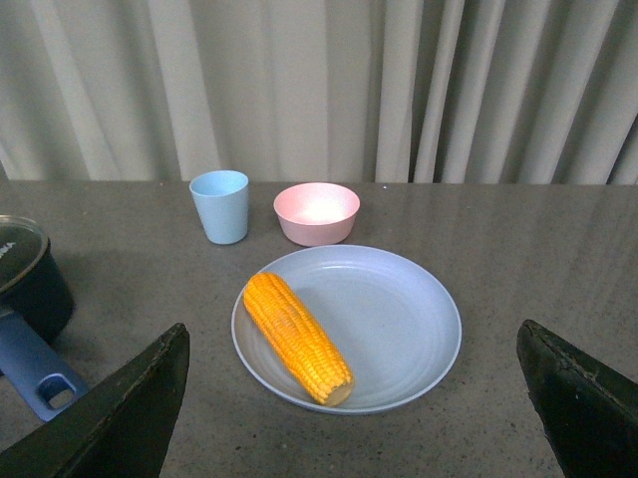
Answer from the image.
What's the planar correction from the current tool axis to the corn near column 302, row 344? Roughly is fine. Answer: Left 2 cm / down 17 cm
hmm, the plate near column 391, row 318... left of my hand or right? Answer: Right
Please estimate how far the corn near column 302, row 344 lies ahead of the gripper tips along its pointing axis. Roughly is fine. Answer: 17 cm
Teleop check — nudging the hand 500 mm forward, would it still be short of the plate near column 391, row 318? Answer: No
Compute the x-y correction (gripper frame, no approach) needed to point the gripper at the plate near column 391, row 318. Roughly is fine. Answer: Right 7 cm / down 21 cm
